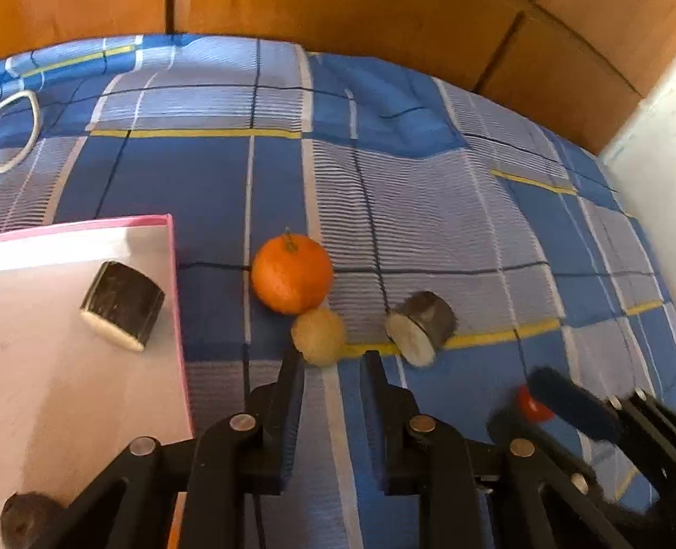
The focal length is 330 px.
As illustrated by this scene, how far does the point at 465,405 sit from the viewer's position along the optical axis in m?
0.16

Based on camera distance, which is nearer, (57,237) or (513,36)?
(57,237)

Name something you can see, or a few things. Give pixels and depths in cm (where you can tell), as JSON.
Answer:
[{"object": "small tan round fruit", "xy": [319, 337], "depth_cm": 14.2}, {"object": "orange", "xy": [291, 273], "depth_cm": 14.2}, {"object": "blue checked bedsheet", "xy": [439, 199], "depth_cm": 23.4}, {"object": "pink-rimmed box", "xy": [170, 306]}, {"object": "small red fruit", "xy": [534, 406]}]

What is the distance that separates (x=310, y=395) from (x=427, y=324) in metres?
0.06

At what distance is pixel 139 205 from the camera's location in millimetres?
167

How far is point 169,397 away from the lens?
0.404 ft

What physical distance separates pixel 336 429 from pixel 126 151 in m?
0.22

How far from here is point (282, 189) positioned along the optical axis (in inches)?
7.90

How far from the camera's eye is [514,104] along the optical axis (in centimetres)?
39.1

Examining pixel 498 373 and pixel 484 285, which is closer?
pixel 498 373

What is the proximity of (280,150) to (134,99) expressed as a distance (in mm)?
131

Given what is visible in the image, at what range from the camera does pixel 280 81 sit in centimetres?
23.1

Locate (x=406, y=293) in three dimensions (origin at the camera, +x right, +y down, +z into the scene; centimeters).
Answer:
(4.0, 1.1, 18.9)

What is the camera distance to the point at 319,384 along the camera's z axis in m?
0.15

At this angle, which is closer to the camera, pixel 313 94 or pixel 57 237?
pixel 57 237

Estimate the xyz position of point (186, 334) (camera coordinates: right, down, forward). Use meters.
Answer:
(-0.071, 0.028, 0.142)

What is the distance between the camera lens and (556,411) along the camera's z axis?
12.2 cm

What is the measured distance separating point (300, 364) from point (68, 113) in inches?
10.70
